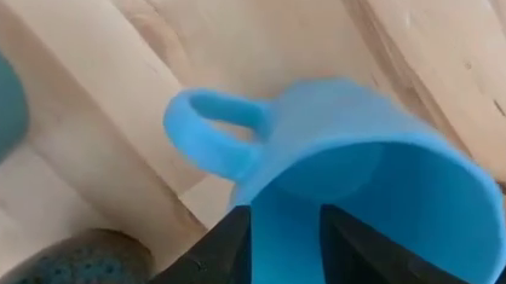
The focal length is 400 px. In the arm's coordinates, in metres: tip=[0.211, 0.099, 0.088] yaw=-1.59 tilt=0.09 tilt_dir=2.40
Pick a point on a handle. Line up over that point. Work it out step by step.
Handle: at (216, 150)
Going straight down, the gripper lands at: (286, 108)
Error right in the image ≈ -0.022 m
Error up in the image ≈ 0.013 m, after correcting for the viewing angle (in raw pixels, the point is below the landing spot)
Image right, in the arm's axes = (cos(yaw), sin(yaw)) = (cos(-1.59), sin(-1.59)) = (-0.019, -1.000)
Image up, in the arm's axes = (-sin(yaw), cos(yaw)) = (1.000, -0.019)
Move = error right × image right + error up × image up = -0.022 × (-0.019, -1.000) + 0.013 × (1.000, -0.019) = (0.013, 0.022) m
New position = tip + move = (0.211, 0.099) + (0.013, 0.022) = (0.224, 0.121) m
Length of the move = √(0.013² + 0.022²) = 0.026 m
Lined up already (within 0.02 m)? 0.026 ≥ 0.02, so no
